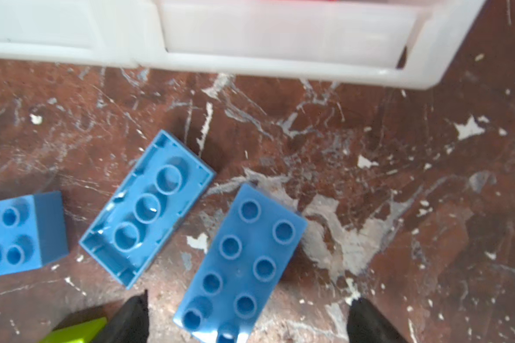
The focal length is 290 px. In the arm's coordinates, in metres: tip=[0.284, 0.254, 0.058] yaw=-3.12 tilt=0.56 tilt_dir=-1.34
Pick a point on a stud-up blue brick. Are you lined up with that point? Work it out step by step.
Stud-up blue brick: at (241, 268)
Where the gripper would land: (250, 277)
Offset right in the picture: about -0.004 m
Offset up in the picture: about 0.004 m
Picture right, in the arm's axes = (cos(yaw), sin(yaw)) = (cos(-3.12), sin(-3.12)) = (-1.000, -0.022)
Picture up, in the arm's axes = (-sin(yaw), cos(yaw)) = (0.022, -1.000)
Move = offset right * picture right + offset up * picture up = -0.004 * (-1.000, -0.022) + 0.004 * (0.022, -1.000) = (0.004, -0.004) m
Goal = tip + move = (0.284, 0.254) + (0.004, -0.004) = (0.288, 0.250) m
Length of the move = sqrt(0.004^2 + (-0.004)^2) = 0.006 m
Lined up (within 0.02 m)? 0.006 < 0.02, so yes
